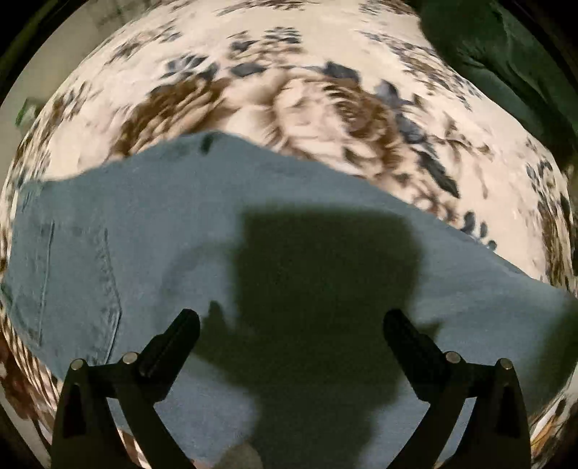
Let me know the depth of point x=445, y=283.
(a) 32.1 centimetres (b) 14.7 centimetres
(b) 14.7 centimetres
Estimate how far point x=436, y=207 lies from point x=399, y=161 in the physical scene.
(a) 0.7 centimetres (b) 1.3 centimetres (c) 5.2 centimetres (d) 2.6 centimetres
(c) 5.2 centimetres
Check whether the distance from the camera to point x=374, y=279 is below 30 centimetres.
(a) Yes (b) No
(a) Yes
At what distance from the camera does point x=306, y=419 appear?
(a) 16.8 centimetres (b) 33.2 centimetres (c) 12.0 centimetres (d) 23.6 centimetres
(c) 12.0 centimetres
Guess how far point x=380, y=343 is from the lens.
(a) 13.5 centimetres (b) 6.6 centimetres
(a) 13.5 centimetres
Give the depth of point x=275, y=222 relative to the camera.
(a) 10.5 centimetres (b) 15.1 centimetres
(b) 15.1 centimetres
